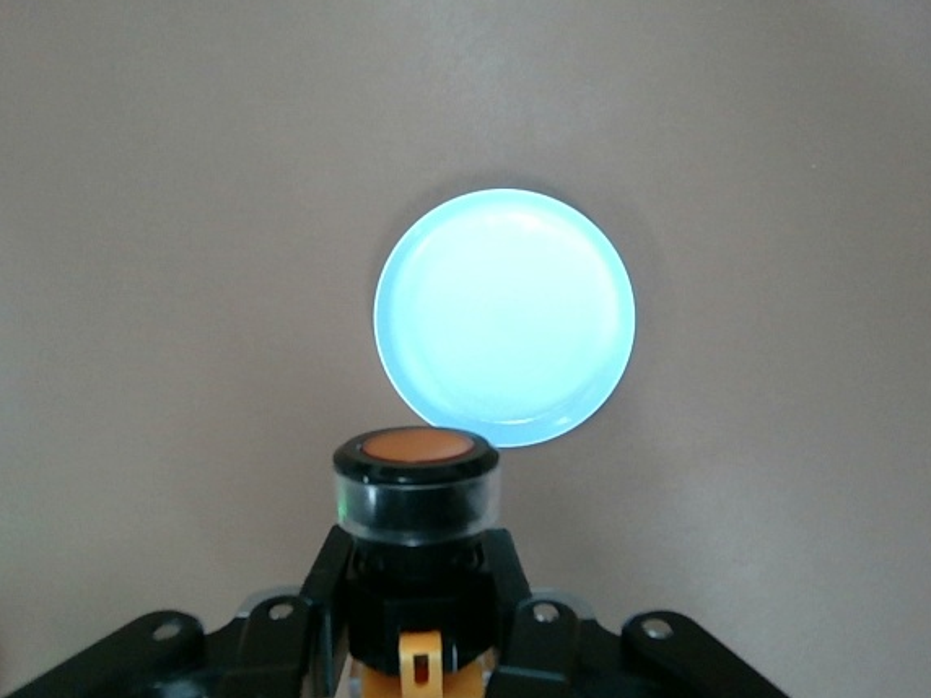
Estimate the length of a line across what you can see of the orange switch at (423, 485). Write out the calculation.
True span ≈ 3.4 cm
Edges: (336, 485), (497, 485)
Apparent span = 497 - 336 = 161 px
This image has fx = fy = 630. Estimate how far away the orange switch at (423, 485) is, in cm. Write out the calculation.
Distance = focal length × true span / apparent span = 630 × 3.4 / 161 = 13.3 cm
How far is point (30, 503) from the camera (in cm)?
53.3
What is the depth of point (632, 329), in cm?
44.3
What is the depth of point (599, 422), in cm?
47.5
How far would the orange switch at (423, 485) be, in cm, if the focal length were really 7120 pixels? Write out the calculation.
Distance = focal length × true span / apparent span = 7120 × 3.4 / 161 = 150.4 cm
